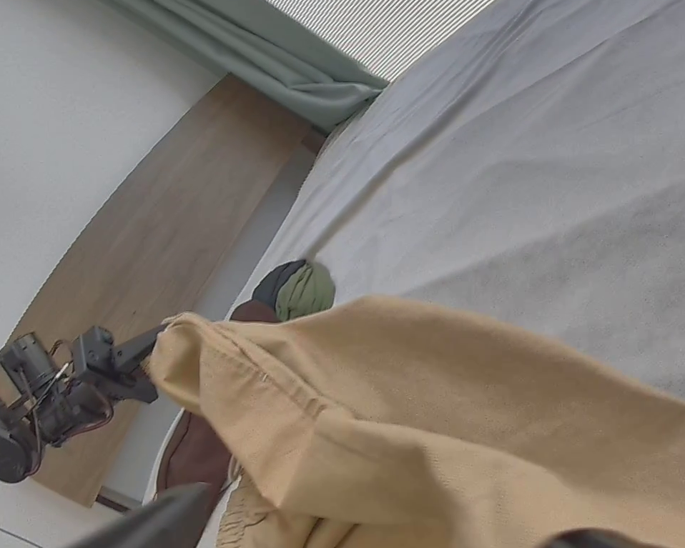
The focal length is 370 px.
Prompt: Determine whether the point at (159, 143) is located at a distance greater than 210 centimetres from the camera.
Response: no

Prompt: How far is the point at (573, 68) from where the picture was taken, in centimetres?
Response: The camera is 36.0 centimetres from the point at (573, 68).

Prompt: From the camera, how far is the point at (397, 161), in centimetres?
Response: I'd estimate 62.1 centimetres.

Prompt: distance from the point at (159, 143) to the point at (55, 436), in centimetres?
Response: They're about 102.8 centimetres apart.

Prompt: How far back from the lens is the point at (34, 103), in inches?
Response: Roughly 36.9 inches.

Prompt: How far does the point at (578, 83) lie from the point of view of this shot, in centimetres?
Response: It's roughly 33.6 centimetres from the lens.

